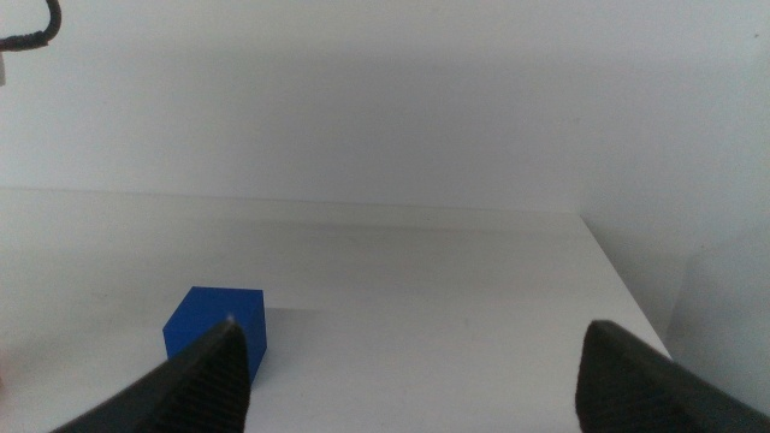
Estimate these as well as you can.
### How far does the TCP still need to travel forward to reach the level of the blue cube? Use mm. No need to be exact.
227 mm

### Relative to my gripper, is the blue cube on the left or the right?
left

